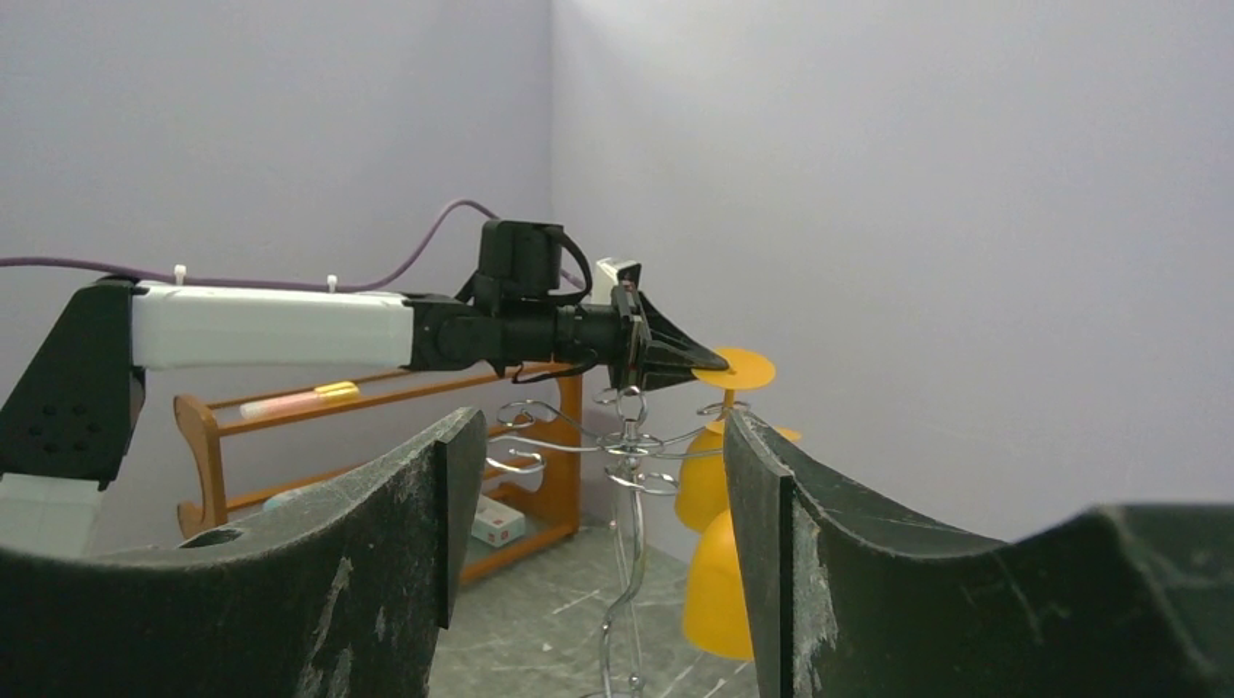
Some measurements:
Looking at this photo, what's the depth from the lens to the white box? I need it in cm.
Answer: 93.2
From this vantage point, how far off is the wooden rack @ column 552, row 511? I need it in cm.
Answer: 99.5
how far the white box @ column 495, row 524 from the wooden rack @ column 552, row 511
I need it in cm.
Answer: 9.9
